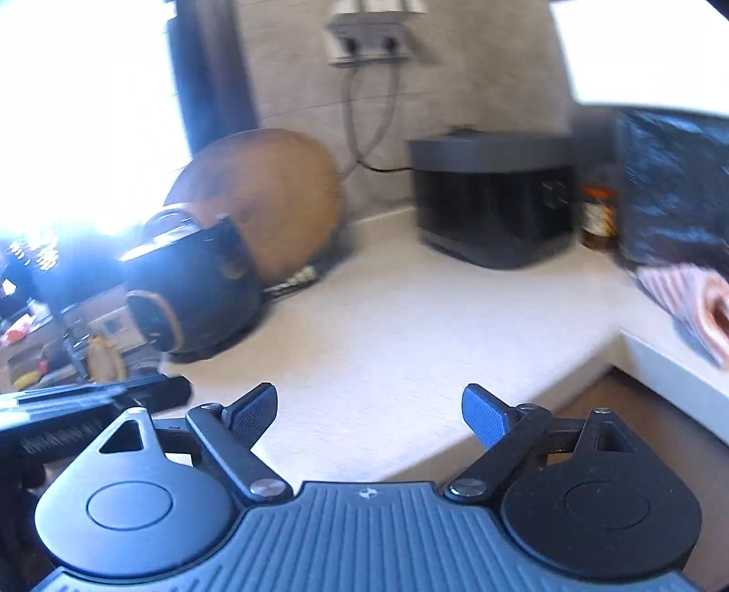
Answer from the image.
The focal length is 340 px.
<question>Depth reading at point [210, 138]?
(1) 0.313 m
(2) 0.616 m
(3) 0.159 m</question>
<answer>(2)</answer>
<question>Depth reading at point [201, 394]?
(1) 0.739 m
(2) 0.166 m
(3) 1.560 m
(4) 0.350 m</question>
<answer>(4)</answer>
<question>Depth reading at point [222, 145]?
(1) 0.322 m
(2) 0.598 m</question>
<answer>(2)</answer>
<question>Depth reading at point [330, 379]?
(1) 0.177 m
(2) 0.337 m
(3) 0.093 m</question>
<answer>(2)</answer>
<question>Depth reading at point [200, 165]?
(1) 0.078 m
(2) 0.600 m
(3) 0.304 m
(4) 0.155 m</question>
<answer>(2)</answer>
